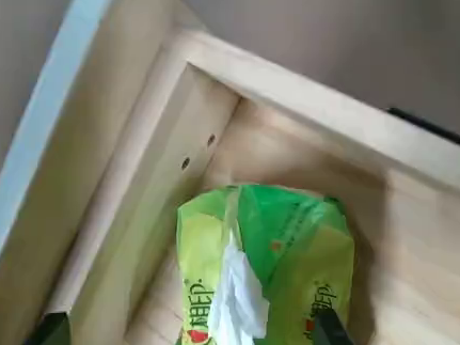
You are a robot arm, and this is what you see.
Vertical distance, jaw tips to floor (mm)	286
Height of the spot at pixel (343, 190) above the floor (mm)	176
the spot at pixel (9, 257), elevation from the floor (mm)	297
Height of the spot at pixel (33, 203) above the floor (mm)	297
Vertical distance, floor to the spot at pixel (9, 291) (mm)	289
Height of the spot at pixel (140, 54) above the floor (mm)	274
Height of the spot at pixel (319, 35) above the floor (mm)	0
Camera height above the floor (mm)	431
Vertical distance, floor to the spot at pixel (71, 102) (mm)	301
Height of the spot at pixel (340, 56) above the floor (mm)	0
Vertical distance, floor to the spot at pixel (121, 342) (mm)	172
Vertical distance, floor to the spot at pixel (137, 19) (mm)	286
